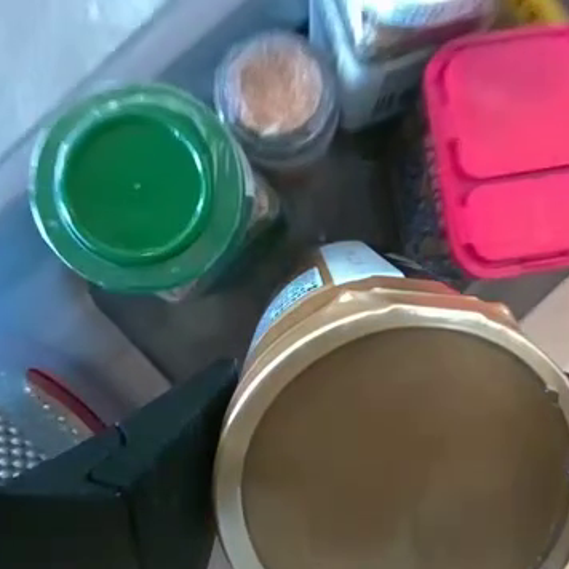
Q: quick check: the green-capped jar at (136, 184) or the gold-lidded jar at (400, 435) closer to cam?
A: The gold-lidded jar.
Q: Quick check: width of the green-capped jar at (136, 184) (inches)?
A: 1.9 in.
